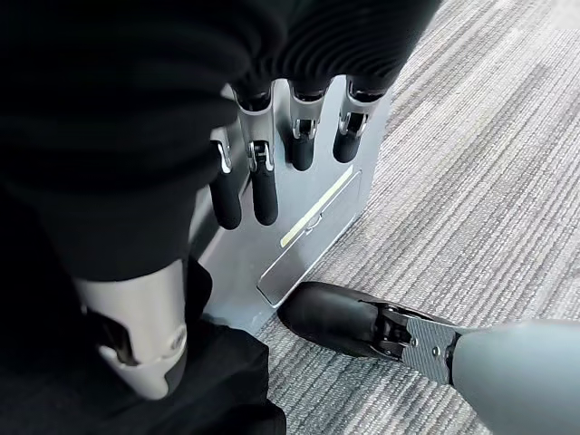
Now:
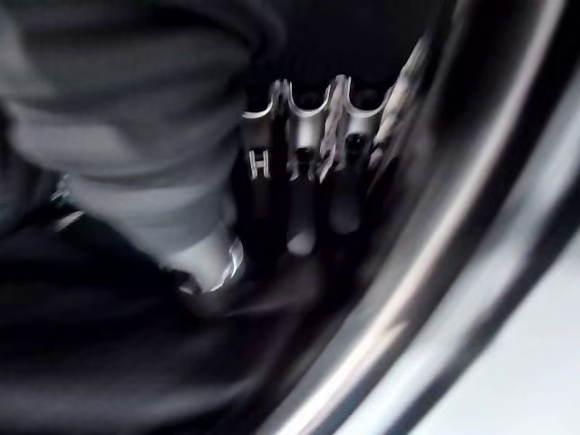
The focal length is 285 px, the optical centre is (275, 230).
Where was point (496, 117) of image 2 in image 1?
out of view
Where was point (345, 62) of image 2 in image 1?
moved
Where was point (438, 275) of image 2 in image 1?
out of view
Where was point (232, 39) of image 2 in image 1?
on the gripper
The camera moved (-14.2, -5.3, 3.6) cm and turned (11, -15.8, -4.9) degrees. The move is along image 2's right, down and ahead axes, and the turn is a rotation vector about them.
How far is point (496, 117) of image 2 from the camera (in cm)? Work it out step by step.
Match in image 1: out of view, so can't triangulate
Depth by eye ~ 6.7 cm
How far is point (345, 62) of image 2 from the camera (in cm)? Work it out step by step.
Match in image 1: it moved, so can't triangulate
Depth by eye ~ 8.7 cm
